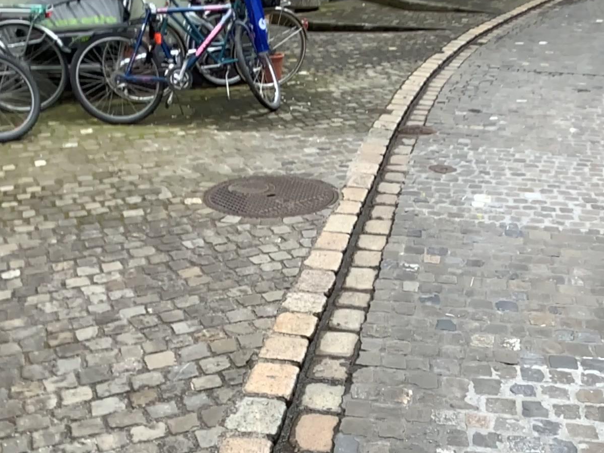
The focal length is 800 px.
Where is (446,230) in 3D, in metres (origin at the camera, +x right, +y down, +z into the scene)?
(0.74, 0.02, 4.06)

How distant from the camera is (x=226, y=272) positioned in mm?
3495

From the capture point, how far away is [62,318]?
3143 mm

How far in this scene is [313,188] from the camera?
455 cm

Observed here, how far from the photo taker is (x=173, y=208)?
4.34 m

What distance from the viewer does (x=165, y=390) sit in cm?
260

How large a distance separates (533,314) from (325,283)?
0.87m

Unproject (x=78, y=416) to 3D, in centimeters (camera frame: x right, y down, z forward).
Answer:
(-69, 59, 248)

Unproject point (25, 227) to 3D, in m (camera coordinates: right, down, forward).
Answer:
(-1.41, 0.01, 4.17)

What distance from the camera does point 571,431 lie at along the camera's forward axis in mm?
2441

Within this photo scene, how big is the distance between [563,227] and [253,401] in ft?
7.51

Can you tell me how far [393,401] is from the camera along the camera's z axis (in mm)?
2601

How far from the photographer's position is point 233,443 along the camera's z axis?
7.63 ft

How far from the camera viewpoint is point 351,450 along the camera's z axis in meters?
2.36
